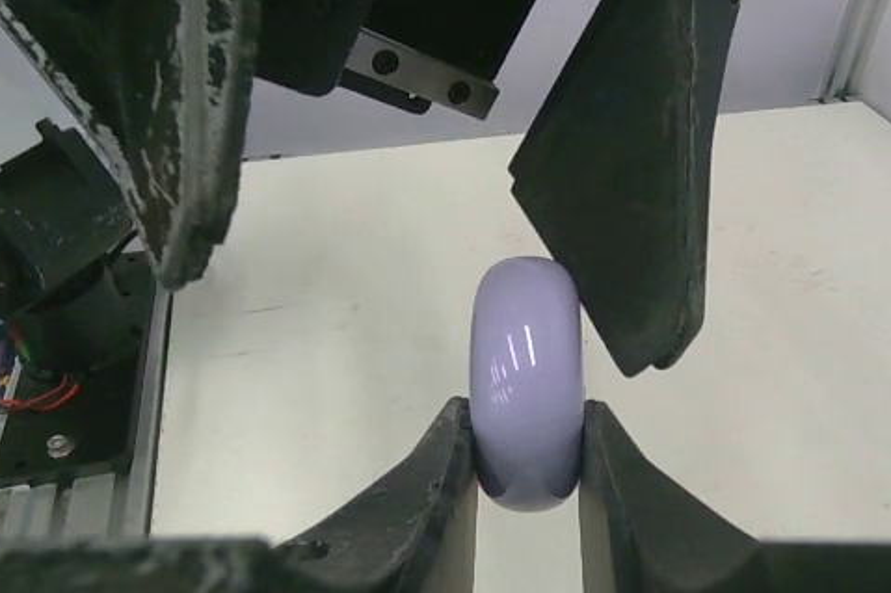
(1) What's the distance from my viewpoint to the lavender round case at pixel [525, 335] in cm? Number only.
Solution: 12.6
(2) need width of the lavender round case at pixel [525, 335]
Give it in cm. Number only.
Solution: 1.9
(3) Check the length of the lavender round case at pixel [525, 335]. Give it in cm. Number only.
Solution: 4.7
